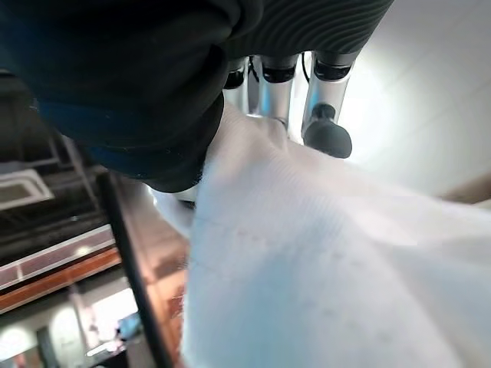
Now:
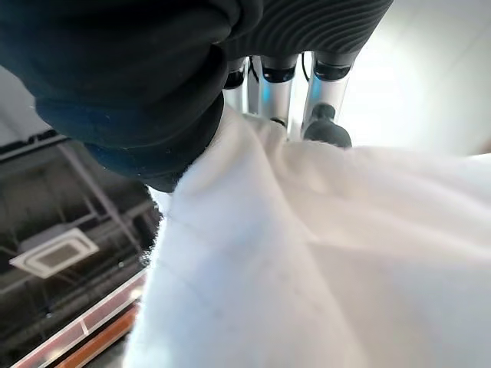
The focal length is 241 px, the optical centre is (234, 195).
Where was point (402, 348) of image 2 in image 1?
out of view
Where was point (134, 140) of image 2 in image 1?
on the gripper
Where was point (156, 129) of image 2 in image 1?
on the gripper
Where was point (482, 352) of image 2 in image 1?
out of view
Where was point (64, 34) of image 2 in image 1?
on the gripper
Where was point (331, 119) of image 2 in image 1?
on the gripper
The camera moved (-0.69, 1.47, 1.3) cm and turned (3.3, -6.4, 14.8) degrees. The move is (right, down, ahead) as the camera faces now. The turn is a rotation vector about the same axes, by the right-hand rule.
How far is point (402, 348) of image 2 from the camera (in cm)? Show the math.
Match in image 1: out of view, so can't triangulate
Depth ≈ 6.3 cm
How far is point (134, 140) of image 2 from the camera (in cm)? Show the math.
Match in image 1: it moves with the camera, so can't triangulate
Depth ≈ 6.3 cm
